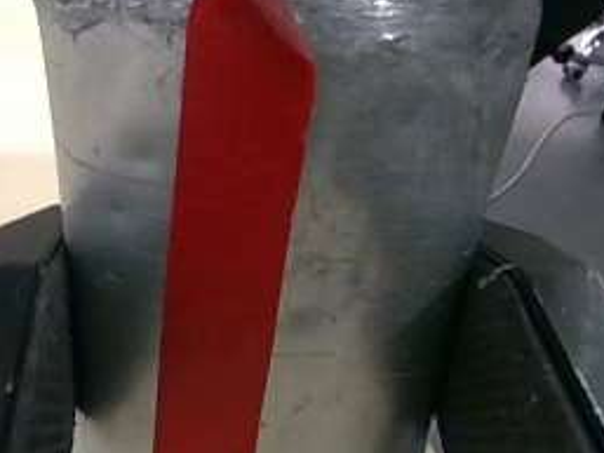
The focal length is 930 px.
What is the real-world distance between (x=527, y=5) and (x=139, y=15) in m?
0.031

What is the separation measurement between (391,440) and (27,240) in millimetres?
39

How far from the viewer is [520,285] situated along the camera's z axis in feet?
0.261

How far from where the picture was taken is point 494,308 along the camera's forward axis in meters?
0.082

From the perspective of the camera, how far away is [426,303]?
0.083m

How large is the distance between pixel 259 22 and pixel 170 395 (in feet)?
0.115

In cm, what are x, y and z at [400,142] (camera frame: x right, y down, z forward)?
(0.7, -0.6, 7.1)

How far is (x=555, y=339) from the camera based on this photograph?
0.073 meters

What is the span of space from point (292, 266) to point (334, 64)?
1.7 cm

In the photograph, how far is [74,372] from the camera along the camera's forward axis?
0.286 ft

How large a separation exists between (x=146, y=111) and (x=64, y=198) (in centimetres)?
1.8

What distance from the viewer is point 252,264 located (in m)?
0.073

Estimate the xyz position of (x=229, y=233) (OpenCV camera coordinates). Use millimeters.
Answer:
(-6, 0, 72)

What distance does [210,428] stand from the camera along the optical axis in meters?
0.082

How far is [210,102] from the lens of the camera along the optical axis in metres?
0.067

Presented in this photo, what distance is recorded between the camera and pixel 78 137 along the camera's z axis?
75 mm

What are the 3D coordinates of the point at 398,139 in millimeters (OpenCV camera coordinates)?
(7, -7, 71)
